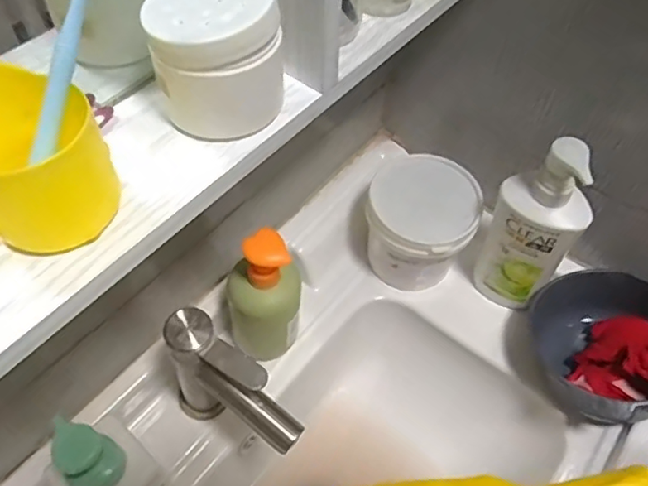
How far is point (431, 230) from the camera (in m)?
0.623
